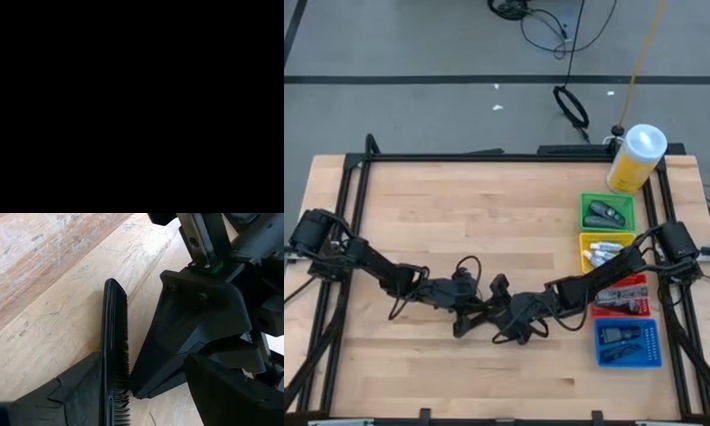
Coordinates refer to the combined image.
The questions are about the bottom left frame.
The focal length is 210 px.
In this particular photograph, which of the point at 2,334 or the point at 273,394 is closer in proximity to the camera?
the point at 273,394

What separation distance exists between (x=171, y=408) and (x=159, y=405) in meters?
0.012

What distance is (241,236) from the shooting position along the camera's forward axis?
0.443 ft

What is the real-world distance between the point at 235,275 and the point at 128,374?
82 millimetres

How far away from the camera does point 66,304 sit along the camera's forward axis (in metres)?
0.117

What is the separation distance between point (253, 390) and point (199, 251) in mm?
81

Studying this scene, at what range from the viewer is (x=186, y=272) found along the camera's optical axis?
0.133m

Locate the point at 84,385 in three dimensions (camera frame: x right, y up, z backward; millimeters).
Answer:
(-21, -24, -73)

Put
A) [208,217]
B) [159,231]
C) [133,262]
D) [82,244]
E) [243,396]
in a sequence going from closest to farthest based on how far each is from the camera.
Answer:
[243,396] < [208,217] < [82,244] < [133,262] < [159,231]

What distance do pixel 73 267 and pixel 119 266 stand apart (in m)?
0.038

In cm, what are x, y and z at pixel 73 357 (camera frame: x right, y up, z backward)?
(-3.7, -2.1, -10.9)

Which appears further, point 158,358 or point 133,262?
point 133,262

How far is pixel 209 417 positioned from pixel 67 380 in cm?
5.7

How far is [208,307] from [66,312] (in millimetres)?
81

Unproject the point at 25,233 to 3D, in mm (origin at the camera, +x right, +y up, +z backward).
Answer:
(-67, 49, -114)

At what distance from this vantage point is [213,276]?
0.122 meters

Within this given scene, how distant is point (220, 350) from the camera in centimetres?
13.5

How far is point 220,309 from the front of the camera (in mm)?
120

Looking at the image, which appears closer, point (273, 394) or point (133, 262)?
point (273, 394)

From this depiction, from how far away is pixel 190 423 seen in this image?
15.2 centimetres

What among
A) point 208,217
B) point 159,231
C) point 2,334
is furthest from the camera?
point 159,231

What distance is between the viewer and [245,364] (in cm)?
13.4

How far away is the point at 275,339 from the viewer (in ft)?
1.070
